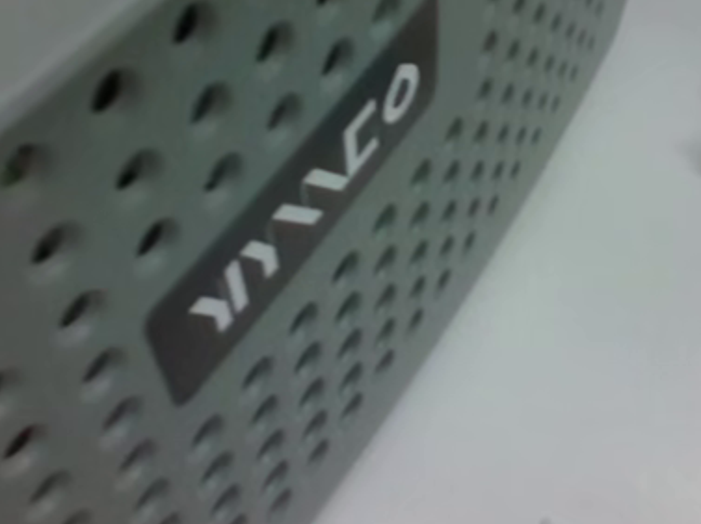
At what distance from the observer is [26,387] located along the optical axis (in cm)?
10.5

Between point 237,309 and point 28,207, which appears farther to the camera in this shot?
point 237,309

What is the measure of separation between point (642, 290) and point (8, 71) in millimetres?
197

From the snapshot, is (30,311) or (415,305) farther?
(415,305)

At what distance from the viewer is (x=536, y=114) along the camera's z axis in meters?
0.22

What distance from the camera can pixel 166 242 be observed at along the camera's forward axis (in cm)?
11.3

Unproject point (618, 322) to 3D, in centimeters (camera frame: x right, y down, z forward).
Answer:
(5.8, 1.3, 24.7)

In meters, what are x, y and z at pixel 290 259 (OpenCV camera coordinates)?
(-0.007, 0.000, 0.140)

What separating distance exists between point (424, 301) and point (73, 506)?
0.09m

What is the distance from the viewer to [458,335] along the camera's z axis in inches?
9.66

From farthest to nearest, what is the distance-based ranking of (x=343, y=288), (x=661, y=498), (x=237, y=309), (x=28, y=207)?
(x=661, y=498) → (x=343, y=288) → (x=237, y=309) → (x=28, y=207)

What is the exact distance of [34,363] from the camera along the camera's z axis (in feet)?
0.34

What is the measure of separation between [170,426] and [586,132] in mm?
173

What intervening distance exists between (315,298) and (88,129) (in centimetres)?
6.4

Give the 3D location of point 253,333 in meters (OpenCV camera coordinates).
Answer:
(-0.012, 0.009, 0.141)

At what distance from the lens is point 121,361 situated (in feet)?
0.38

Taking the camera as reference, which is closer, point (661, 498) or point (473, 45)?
point (473, 45)

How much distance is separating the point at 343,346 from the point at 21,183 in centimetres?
9.1

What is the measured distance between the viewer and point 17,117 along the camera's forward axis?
0.08 m

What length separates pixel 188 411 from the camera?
0.444 feet

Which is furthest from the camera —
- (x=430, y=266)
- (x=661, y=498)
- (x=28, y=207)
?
(x=661, y=498)

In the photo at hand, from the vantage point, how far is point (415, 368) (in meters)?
0.22
